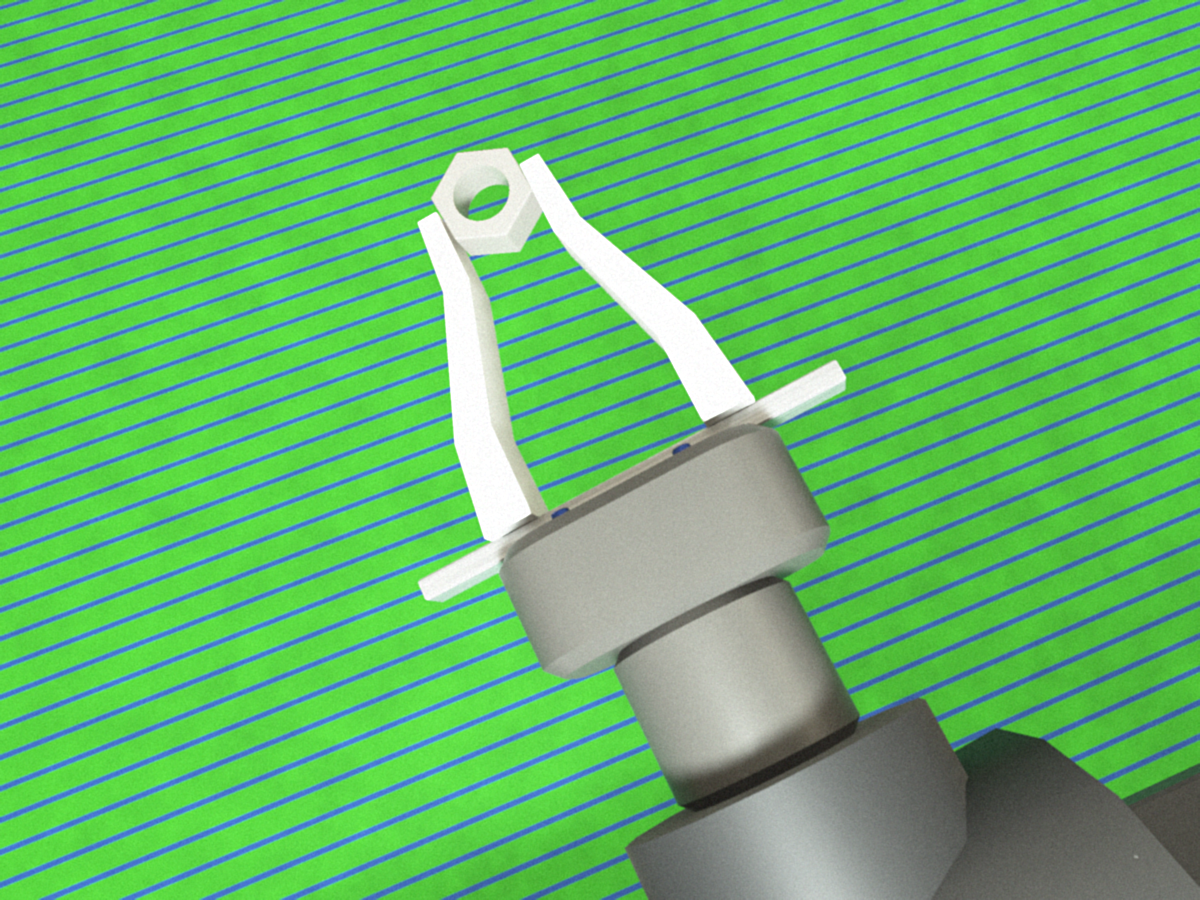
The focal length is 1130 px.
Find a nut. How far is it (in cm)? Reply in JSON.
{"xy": [471, 181], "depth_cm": 32.3}
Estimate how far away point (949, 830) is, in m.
0.243
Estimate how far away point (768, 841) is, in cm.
23.7
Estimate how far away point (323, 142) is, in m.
1.459
